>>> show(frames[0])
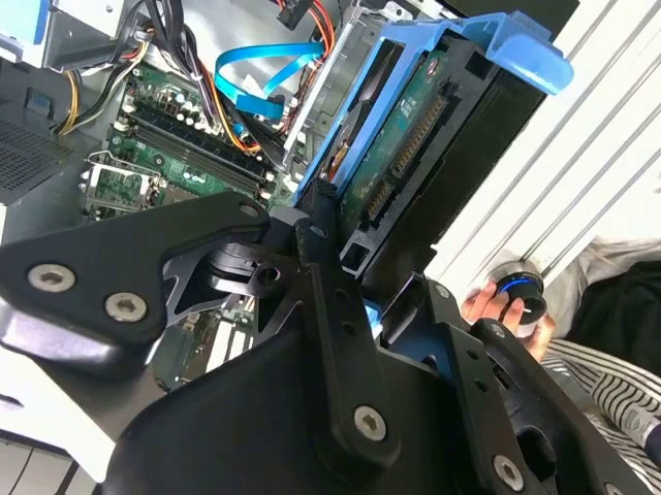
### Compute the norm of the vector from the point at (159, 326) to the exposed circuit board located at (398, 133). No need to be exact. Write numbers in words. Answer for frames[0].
nine centimetres

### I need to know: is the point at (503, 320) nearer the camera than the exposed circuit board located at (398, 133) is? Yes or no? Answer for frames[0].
no

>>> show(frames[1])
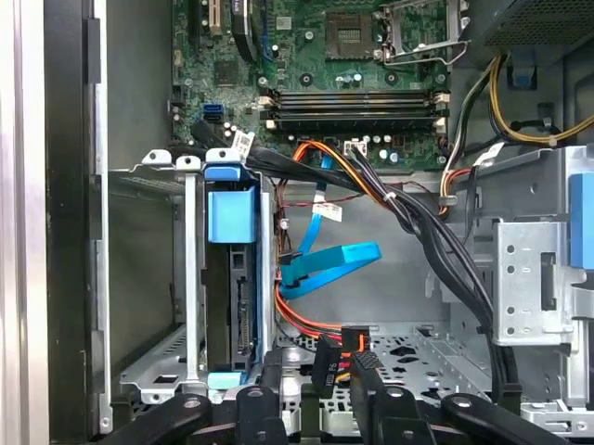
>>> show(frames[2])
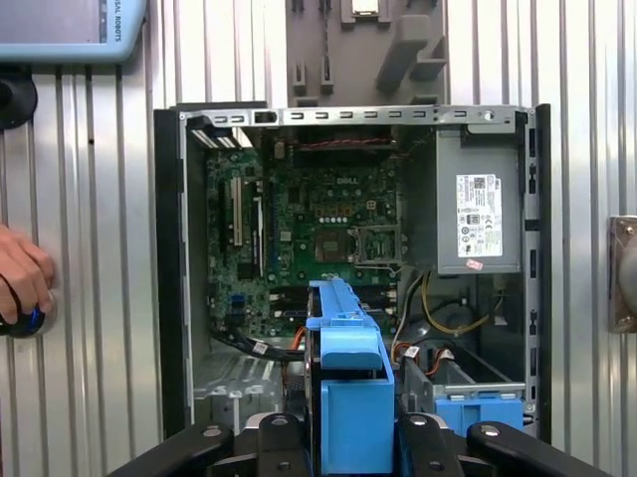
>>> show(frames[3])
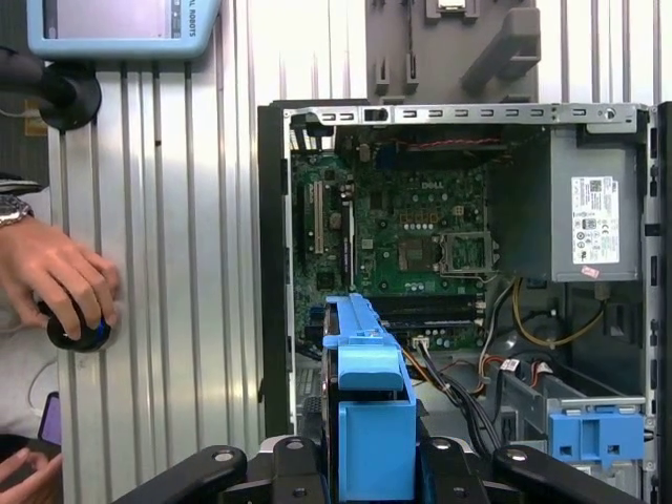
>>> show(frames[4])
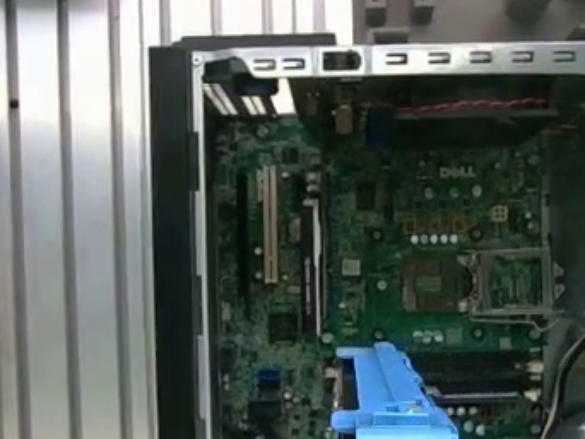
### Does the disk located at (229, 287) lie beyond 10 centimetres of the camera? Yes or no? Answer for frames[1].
yes

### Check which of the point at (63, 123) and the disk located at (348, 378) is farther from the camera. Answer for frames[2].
the point at (63, 123)

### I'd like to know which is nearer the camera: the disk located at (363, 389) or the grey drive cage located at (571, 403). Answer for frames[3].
the disk

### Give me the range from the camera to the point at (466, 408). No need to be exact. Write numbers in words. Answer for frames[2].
thirty-six centimetres

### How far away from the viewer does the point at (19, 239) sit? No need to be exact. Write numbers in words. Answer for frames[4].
fifty-five centimetres

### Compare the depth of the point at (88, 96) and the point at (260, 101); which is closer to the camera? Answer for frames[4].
the point at (260, 101)

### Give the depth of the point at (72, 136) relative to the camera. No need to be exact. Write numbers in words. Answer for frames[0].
forty centimetres

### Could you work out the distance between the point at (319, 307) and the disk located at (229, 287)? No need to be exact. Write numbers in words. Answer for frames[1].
seventeen centimetres

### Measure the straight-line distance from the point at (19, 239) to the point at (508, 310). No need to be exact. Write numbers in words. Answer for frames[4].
thirty-eight centimetres

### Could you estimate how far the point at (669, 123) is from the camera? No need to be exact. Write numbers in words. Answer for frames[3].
thirty-five centimetres

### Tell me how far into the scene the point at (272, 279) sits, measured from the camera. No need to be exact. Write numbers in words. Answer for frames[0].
eleven centimetres

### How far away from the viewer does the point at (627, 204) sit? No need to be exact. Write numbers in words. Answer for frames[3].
thirty-seven centimetres

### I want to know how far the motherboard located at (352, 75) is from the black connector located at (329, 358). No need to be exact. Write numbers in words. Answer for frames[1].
twenty-five centimetres

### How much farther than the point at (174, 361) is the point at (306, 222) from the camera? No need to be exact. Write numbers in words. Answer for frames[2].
fifteen centimetres

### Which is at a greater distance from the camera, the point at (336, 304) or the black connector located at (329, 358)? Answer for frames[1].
the point at (336, 304)

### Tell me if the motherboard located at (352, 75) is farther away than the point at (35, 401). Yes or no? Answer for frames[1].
yes

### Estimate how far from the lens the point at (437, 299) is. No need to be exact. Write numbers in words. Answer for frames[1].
thirty-four centimetres

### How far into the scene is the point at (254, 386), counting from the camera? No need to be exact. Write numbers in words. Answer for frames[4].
fifty centimetres

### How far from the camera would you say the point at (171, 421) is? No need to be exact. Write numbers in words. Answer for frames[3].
fifty-three centimetres

